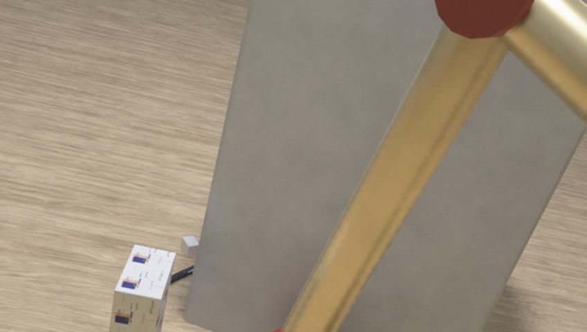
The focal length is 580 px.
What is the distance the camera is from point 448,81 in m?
0.550

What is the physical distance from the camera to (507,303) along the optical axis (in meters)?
1.248

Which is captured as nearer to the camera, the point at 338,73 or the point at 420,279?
the point at 338,73

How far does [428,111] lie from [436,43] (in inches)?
2.56

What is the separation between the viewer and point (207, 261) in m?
0.908

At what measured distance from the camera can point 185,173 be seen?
1.396 m

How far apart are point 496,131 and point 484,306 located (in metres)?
0.268

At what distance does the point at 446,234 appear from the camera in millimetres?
800

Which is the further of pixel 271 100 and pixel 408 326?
pixel 408 326

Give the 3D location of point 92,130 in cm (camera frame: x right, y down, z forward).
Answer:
(-51.2, -9.1, 147.5)

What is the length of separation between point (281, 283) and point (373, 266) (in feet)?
0.794

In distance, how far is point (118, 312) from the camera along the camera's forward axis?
76.0 centimetres

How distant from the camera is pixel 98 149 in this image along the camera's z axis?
1400mm

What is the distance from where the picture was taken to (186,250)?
1.116m

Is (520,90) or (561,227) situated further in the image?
(561,227)

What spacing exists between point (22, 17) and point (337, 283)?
186.1cm

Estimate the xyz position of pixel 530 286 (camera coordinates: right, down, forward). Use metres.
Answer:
(0.545, 0.278, 1.330)

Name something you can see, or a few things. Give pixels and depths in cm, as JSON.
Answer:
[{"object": "block", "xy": [190, 245], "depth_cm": 110.8}]
